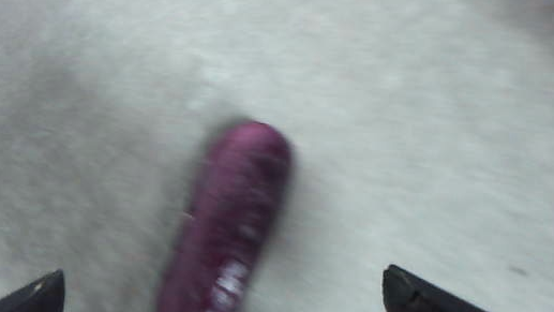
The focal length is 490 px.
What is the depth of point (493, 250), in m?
0.24
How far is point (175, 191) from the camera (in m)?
0.25
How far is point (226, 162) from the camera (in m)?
0.22
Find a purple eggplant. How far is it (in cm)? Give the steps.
Pixel: (244, 176)
Edge pixels: (166, 270), (242, 297)
Span in the image = sqrt((242 - 166)**2 + (297 - 270)**2) = 81 px
Actual span ~ 3.5 cm
Depth = focal length * actual span / span in the image = 490 * 3.5 / 81 = 21.2 cm
